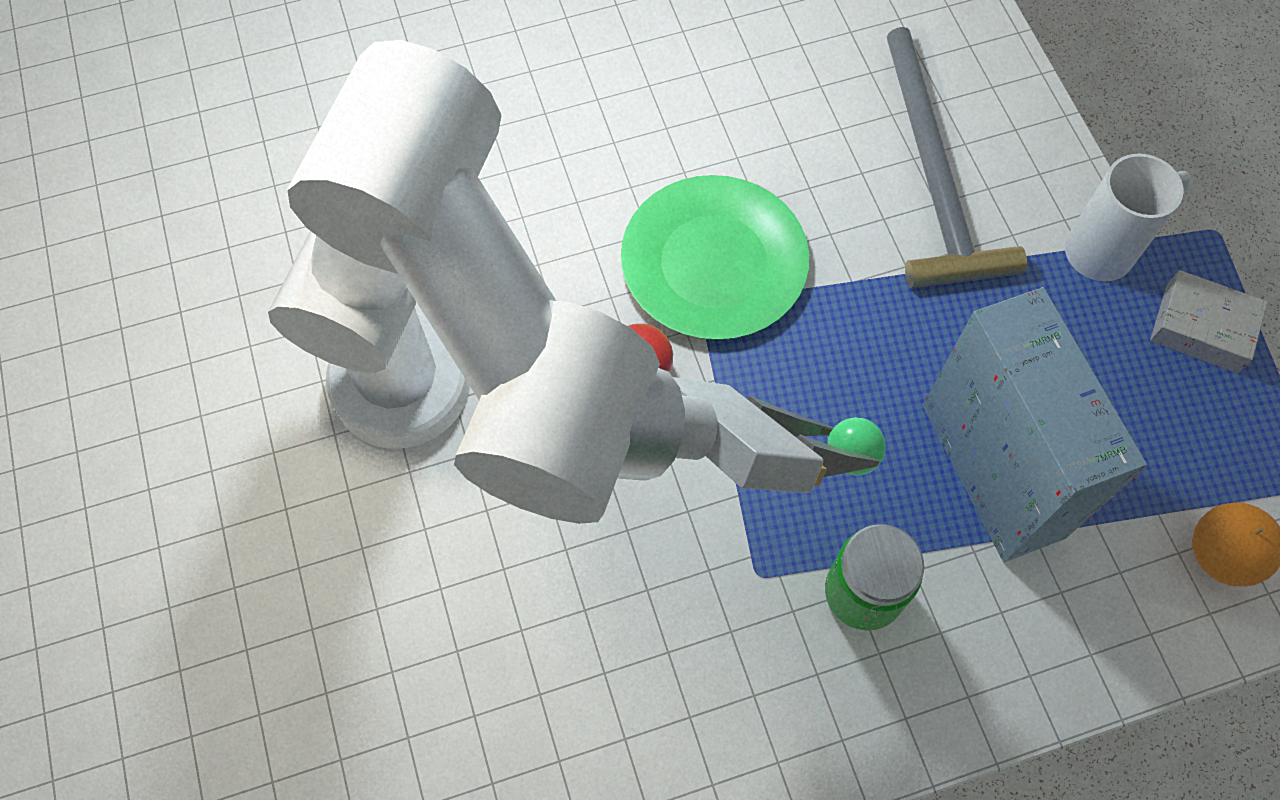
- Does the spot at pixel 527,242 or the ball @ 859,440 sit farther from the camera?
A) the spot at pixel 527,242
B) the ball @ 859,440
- A)
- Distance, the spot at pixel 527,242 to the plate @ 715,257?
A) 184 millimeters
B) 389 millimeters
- A)
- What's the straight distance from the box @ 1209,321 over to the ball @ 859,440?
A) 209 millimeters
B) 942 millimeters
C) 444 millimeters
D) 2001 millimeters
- C)
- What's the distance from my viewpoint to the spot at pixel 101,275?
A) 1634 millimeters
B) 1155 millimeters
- B)
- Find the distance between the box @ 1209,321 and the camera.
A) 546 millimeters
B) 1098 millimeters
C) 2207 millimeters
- B)
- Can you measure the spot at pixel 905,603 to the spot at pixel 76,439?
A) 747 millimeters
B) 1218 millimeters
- A)
